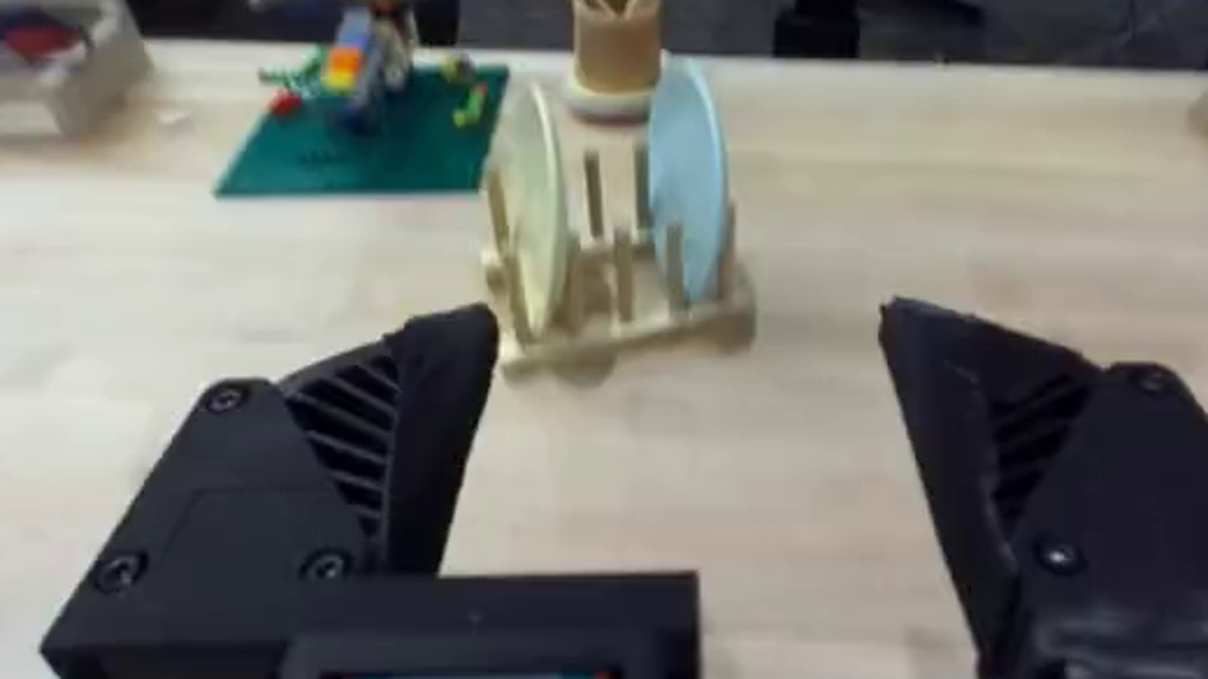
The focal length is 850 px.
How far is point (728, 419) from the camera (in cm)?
39.0
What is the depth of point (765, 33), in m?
2.663
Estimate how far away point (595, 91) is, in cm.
57.6
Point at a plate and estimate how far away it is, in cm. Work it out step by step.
Pixel: (686, 136)
Edges: (687, 61), (687, 296)
Size in the image = 296 − 61 = 235 px
Actual size ≈ 11.0 cm
Distance from the camera = focal length × actual size / size in the image = 850 × 11.0 / 235 = 39.8 cm
